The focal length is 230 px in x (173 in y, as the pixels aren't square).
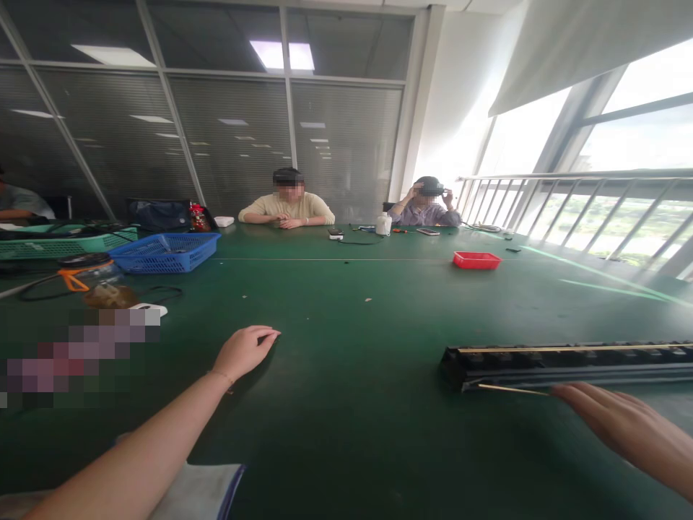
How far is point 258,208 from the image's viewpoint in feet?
5.303

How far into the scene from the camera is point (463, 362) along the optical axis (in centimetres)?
32.6

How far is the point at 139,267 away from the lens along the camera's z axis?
29.46 inches

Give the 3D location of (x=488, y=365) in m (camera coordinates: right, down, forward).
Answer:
(0.215, 0.210, 0.335)

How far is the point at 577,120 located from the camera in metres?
1.415

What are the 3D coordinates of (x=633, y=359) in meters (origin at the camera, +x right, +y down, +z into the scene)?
(0.463, 0.213, 0.356)

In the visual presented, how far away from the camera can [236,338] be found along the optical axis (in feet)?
1.254

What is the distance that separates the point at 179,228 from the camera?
52.13 inches

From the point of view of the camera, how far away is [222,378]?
0.310m

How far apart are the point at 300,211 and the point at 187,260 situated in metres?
1.069

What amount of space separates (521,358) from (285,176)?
1.623 metres

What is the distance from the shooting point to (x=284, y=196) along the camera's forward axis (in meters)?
1.599

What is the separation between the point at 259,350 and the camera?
0.372 m

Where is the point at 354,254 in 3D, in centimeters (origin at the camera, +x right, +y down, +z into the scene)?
(3.7, -3.0, 99.0)
